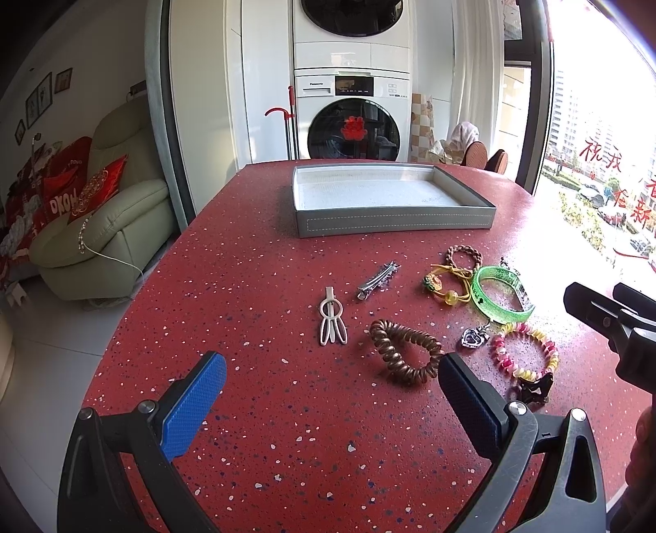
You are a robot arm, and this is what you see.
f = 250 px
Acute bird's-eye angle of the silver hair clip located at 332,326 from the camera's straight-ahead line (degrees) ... 1
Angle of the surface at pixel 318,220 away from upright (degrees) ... 3
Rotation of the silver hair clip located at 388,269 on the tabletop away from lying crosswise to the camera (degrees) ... 49
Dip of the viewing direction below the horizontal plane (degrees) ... 38
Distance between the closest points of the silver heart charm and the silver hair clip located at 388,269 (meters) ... 0.086
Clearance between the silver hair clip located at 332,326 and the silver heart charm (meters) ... 0.091
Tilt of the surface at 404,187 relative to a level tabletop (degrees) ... 1
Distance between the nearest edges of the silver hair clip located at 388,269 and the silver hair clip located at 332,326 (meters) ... 0.016
